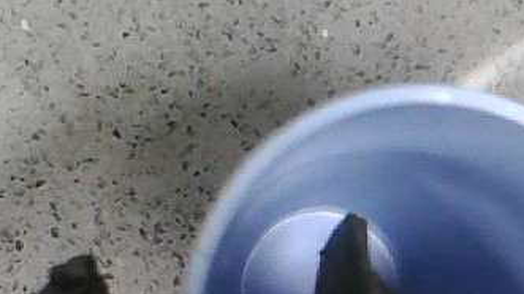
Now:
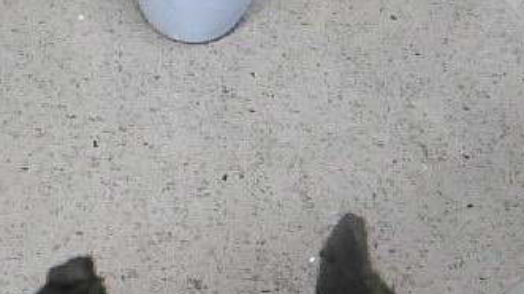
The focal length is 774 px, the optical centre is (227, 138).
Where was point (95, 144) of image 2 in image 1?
out of view
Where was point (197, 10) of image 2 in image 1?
out of view
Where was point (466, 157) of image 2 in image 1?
out of view
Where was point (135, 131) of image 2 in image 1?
out of view
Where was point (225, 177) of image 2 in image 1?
out of view
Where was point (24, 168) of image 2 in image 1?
out of view
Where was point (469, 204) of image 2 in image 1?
out of view
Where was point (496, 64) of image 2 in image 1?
out of view
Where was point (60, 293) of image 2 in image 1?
on the gripper
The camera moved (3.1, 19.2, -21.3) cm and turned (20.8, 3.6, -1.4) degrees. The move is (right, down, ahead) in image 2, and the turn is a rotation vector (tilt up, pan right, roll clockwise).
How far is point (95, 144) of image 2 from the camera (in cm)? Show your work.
In image 1: out of view, so can't triangulate
Depth ≈ 36.0 cm
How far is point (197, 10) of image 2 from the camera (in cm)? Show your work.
In image 1: out of view, so can't triangulate
Depth ≈ 35.8 cm
